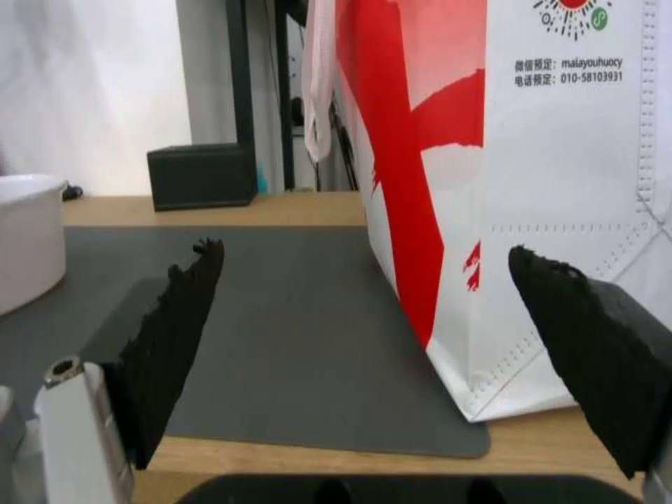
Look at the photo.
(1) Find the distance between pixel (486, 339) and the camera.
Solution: 0.213 m
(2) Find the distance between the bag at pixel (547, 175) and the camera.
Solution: 0.203 m
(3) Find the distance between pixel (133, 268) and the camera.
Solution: 0.464 m
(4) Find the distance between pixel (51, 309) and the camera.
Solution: 0.381 m
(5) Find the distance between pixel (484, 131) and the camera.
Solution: 0.197 m
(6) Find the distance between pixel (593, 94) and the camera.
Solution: 0.197 m
